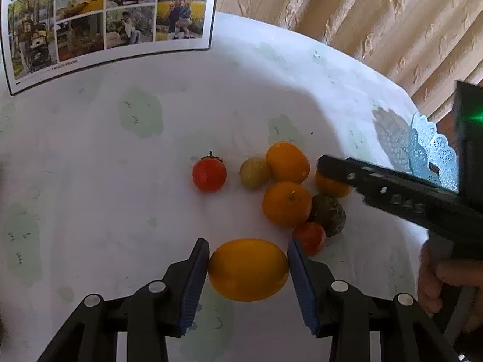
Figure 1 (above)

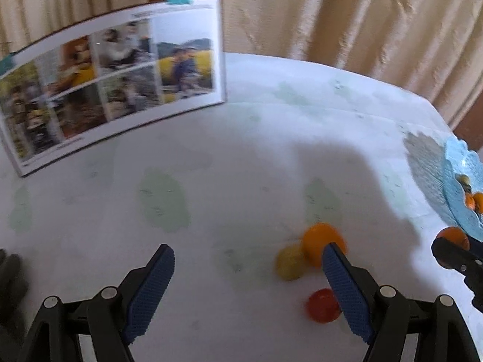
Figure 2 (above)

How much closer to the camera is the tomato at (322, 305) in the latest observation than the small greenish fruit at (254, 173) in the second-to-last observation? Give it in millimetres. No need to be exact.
34 millimetres
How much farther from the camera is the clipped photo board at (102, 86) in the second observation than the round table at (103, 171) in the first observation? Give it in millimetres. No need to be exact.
31 millimetres
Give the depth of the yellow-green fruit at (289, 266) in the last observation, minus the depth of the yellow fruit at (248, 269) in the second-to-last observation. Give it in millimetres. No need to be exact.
59 millimetres
